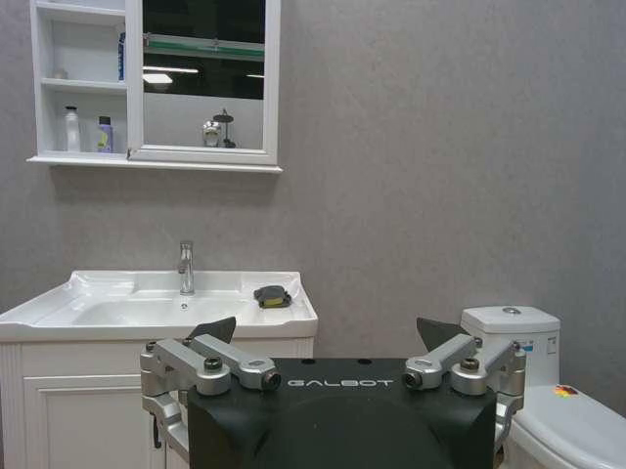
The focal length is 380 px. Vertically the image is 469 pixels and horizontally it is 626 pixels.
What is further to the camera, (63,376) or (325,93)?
(325,93)

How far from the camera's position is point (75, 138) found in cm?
118.1

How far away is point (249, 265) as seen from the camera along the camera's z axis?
4.473 feet

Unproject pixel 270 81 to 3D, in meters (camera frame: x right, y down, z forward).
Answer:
(-0.123, -0.492, 1.199)

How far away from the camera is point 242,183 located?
1.324 m

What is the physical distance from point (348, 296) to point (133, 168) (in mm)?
867

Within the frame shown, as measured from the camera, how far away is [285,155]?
133.0 centimetres

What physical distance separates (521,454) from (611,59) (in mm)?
1444

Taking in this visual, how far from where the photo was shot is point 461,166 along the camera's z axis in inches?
55.51

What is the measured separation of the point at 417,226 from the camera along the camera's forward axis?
4.655ft

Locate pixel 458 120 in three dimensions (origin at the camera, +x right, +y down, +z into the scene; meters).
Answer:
(0.542, -0.426, 1.386)

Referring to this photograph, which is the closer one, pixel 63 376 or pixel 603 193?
pixel 63 376

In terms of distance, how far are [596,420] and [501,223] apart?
0.696m

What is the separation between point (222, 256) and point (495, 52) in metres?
1.225

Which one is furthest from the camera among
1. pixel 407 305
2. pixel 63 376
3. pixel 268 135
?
pixel 407 305

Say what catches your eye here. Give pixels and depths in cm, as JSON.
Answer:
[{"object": "towel", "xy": [272, 296], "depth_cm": 118.5}]

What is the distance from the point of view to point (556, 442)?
104.7 centimetres

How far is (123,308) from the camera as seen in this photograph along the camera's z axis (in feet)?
3.904
